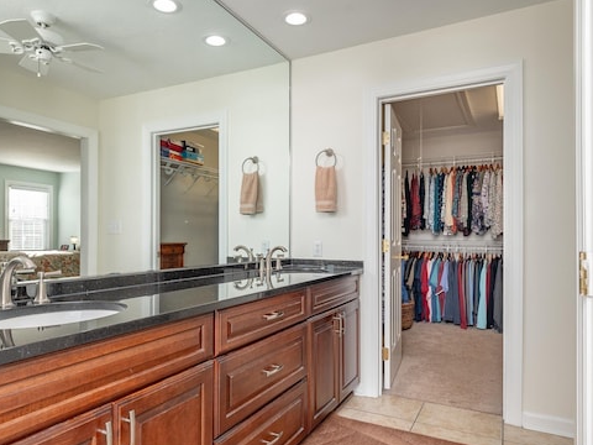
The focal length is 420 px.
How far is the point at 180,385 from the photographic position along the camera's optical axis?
1.32 metres

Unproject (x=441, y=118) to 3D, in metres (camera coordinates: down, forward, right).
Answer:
(-1.21, 4.90, 1.68)

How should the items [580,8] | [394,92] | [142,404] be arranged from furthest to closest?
[394,92] > [142,404] > [580,8]

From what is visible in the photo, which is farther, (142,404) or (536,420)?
(536,420)

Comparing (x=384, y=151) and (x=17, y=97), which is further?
(x=384, y=151)

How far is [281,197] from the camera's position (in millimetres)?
3157

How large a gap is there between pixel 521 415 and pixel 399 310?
119cm

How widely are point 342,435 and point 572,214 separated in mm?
1812

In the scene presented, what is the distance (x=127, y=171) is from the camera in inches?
80.0

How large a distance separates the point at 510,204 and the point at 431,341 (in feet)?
7.50

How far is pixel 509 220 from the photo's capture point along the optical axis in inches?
101

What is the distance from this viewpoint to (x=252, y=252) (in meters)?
2.93

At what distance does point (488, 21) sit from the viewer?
2.64 metres

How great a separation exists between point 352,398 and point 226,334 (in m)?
1.68

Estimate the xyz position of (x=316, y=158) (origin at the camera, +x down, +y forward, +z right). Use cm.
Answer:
(-47, 310, 15)

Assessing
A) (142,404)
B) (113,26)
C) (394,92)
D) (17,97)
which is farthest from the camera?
(394,92)

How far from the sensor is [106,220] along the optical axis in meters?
1.90

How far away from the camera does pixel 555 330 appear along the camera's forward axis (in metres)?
2.46

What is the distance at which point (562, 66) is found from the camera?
8.05 feet

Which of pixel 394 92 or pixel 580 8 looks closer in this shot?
pixel 580 8

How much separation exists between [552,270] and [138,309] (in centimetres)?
230

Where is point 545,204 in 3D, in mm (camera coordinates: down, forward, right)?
(-103, 2487, 1454)

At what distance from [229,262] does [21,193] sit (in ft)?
4.72
